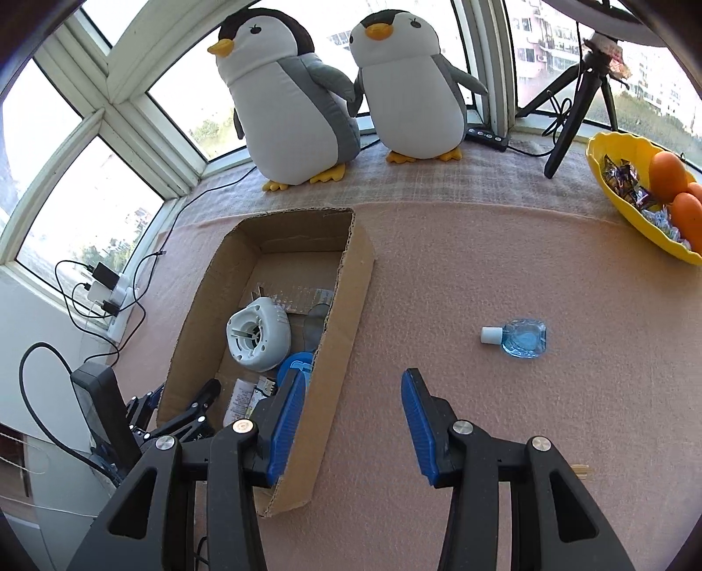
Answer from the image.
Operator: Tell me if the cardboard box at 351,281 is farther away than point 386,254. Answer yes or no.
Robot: no
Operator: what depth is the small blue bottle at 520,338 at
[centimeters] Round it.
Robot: It's roughly 18 centimeters from the lens.
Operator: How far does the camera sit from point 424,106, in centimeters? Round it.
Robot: 24 centimeters or so.
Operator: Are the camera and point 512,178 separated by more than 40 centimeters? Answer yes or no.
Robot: no
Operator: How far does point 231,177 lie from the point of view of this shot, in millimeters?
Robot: Around 506 millimeters.
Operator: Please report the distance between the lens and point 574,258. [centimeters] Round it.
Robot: The depth is 19 centimeters.
